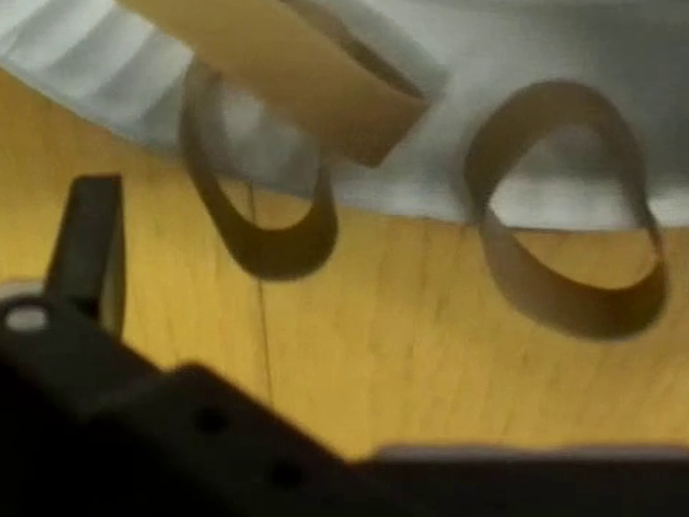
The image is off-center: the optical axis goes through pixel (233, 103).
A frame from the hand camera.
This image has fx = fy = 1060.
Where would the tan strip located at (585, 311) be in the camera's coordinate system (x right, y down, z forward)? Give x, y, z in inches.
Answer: (2.5, 1.5, 7.5)
